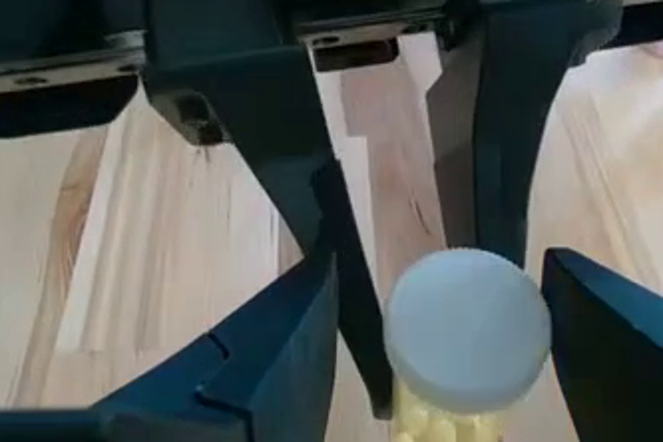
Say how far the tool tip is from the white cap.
0.4 in.
